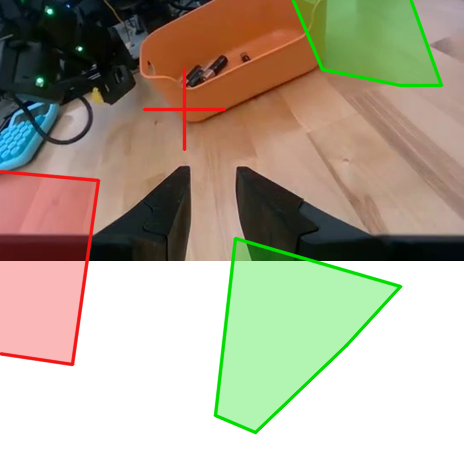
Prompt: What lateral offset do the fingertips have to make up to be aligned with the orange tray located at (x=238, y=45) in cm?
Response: Right 5.3 centimeters.

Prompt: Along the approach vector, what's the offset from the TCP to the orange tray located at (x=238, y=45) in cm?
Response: 31.4 centimeters.

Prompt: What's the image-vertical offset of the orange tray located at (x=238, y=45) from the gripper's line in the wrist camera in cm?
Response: Up 3.3 centimeters.

